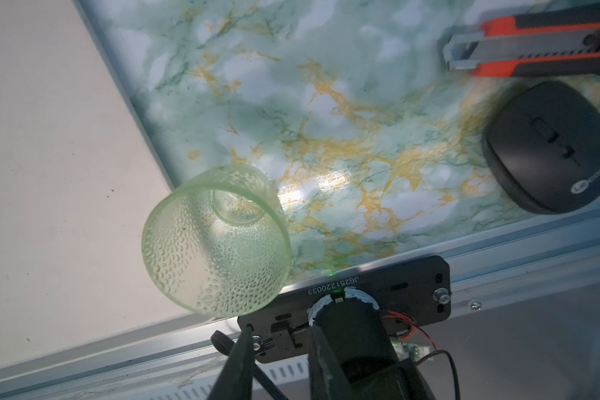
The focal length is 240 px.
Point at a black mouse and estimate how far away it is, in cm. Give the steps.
Position in the image: (542, 137)
Endpoints: (541, 83), (541, 213)
Size in pixels = 213 - 83 = 130 px
Physical size ≈ 8.3 cm
Distance = focal length × physical size / size in pixels = 240 × 8.3 / 130 = 15.3 cm
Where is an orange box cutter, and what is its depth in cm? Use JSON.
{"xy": [547, 43], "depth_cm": 14.0}
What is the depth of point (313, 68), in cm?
15.5
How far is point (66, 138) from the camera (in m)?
0.17
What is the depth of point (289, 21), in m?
0.14
